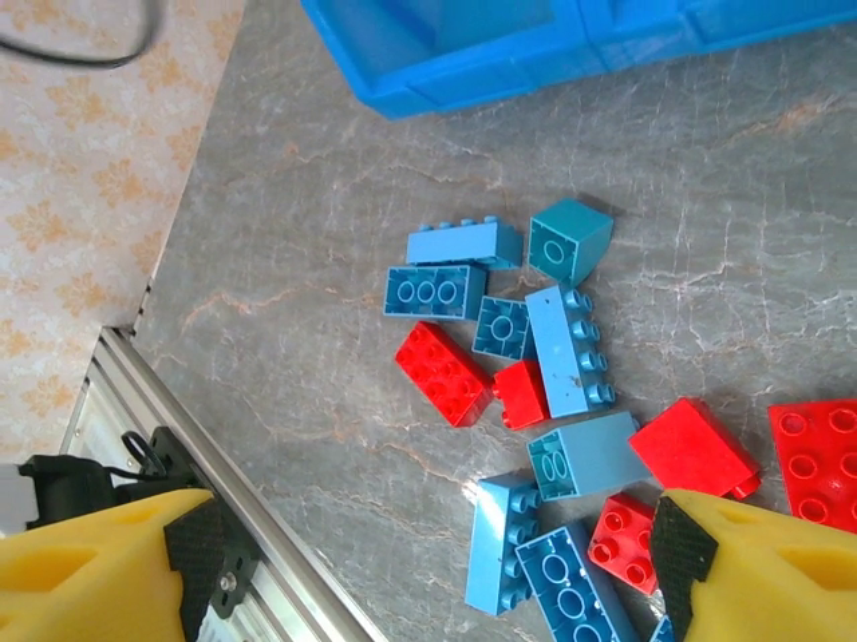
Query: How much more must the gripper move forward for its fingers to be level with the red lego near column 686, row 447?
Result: 4.1 in
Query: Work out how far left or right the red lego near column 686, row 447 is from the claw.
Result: right by 4.1 in
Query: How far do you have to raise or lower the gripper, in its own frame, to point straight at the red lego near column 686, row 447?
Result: down by 2.8 in
